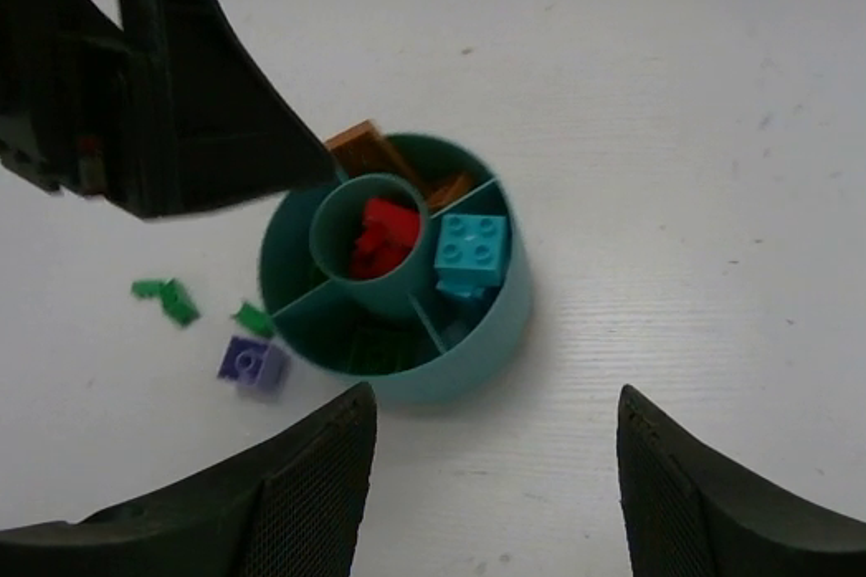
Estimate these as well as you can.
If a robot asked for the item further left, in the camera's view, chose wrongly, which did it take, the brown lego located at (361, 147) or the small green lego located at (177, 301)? the brown lego
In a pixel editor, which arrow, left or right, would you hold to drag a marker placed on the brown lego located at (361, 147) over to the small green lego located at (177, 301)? left
